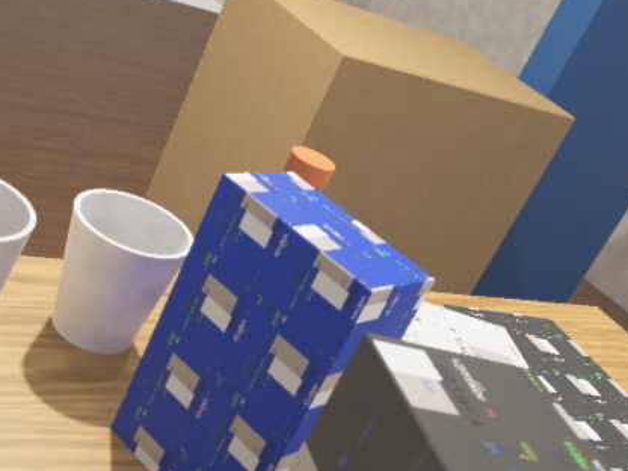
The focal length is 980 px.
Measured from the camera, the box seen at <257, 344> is 18.9 inches away.
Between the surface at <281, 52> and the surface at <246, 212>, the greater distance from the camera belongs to the surface at <281, 52>.
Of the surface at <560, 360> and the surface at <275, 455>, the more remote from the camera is the surface at <560, 360>.
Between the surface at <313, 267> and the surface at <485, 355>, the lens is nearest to the surface at <313, 267>.
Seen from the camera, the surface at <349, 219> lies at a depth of 19.9 inches.
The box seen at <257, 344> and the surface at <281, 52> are 53.2 inches apart.
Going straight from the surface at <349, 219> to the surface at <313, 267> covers 2.2 inches.
